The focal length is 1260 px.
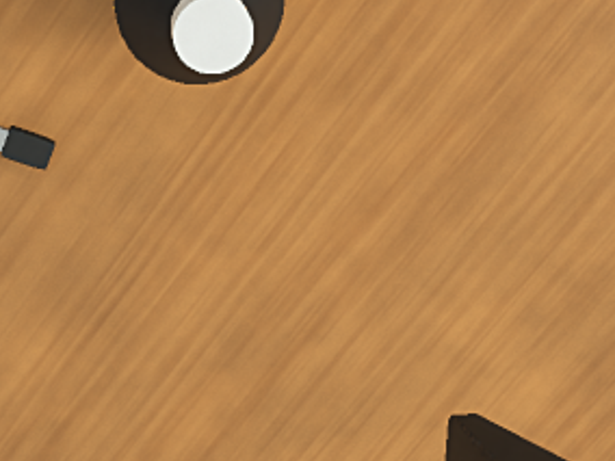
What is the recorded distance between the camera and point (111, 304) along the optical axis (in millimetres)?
686

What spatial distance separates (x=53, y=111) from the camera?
63.7 cm

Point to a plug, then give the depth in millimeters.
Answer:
(18, 143), 633 millimeters

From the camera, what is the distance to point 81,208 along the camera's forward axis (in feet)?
2.169

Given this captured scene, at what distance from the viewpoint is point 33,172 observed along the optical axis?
64.8cm

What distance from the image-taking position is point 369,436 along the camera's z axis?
0.749 meters

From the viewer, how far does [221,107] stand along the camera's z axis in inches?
25.68

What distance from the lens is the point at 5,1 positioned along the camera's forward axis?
61.0cm

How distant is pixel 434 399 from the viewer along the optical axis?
74.6 centimetres
